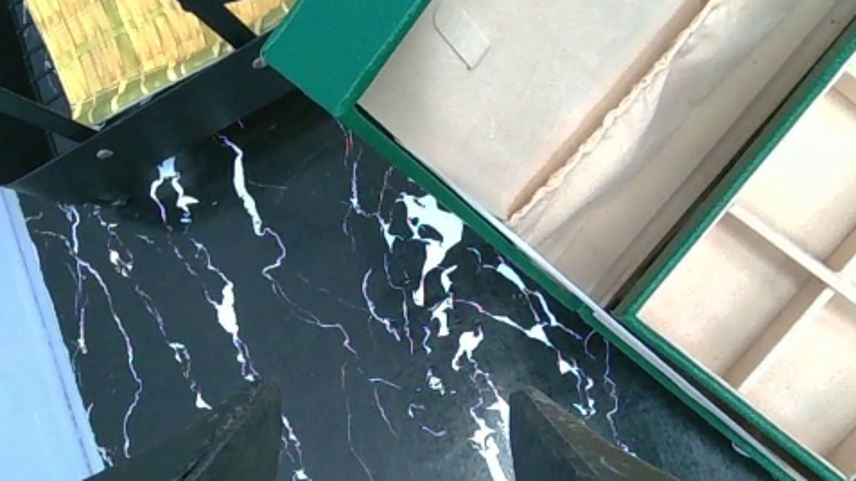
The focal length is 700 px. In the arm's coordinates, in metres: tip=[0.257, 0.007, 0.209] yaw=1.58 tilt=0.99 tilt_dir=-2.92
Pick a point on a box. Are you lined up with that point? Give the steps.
Box: at (508, 29)
Spot straight below the gripper: (523, 385)
Error right in the image ≈ 0.019 m, after correcting for the viewing angle (in raw pixels, the point is left of the landing spot)
Error up in the image ≈ 0.099 m
Image right, in the arm's axes = (cos(yaw), sin(yaw)) = (cos(1.58), sin(1.58)) = (-0.009, 1.000)
Image up, in the arm's axes = (-sin(yaw), cos(yaw)) = (-1.000, -0.009)
Move = error right * image right + error up * image up = 0.019 * (-0.009, 1.000) + 0.099 * (-1.000, -0.009) = (-0.099, 0.018) m
Goal = tip + move = (0.257, 0.007) + (-0.099, 0.018) = (0.158, 0.025) m
Length of the move = sqrt((-0.099)^2 + 0.018^2) = 0.101 m
Lined up (within 0.02 m)? 0.101 >= 0.02, so no
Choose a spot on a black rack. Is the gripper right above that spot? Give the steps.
Black rack: at (101, 160)
Spot straight below the gripper: (523, 385)
Error right in the image ≈ -0.207 m
Error up in the image ≈ 0.113 m
Image right, in the arm's axes = (cos(yaw), sin(yaw)) = (cos(1.58), sin(1.58)) = (-0.009, 1.000)
Image up, in the arm's axes = (-sin(yaw), cos(yaw)) = (-1.000, -0.009)
Move = error right * image right + error up * image up = -0.207 * (-0.009, 1.000) + 0.113 * (-1.000, -0.009) = (-0.111, -0.208) m
Goal = tip + move = (0.257, 0.007) + (-0.111, -0.208) = (0.146, -0.201) m
Length of the move = sqrt((-0.111)^2 + (-0.208)^2) = 0.236 m
Lined up (within 0.02 m)? 0.236 >= 0.02, so no
